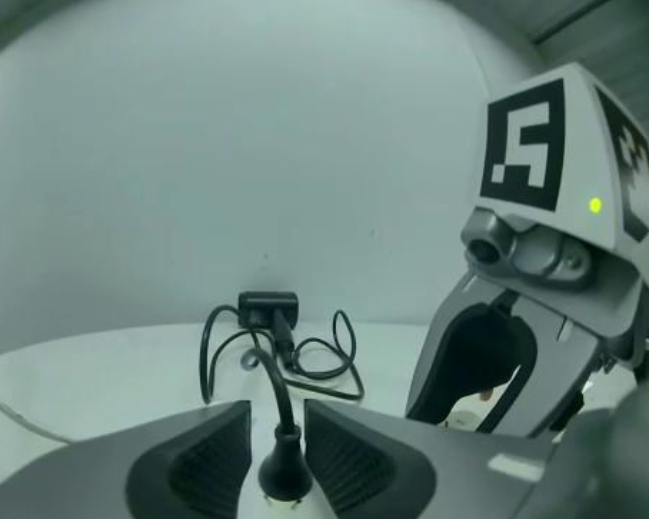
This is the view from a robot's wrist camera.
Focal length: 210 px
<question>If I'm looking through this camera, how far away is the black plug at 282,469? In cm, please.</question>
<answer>Roughly 7.0 centimetres.</answer>
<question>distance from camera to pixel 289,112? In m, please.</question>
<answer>Looks like 0.455 metres.</answer>
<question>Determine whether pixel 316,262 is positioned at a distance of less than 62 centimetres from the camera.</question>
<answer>Yes.</answer>
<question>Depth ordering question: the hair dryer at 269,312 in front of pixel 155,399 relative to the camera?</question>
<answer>No.</answer>
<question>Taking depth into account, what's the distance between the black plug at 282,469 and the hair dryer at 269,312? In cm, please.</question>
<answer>Roughly 32.0 centimetres.</answer>
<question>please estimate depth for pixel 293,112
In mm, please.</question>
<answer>458 millimetres or so.</answer>
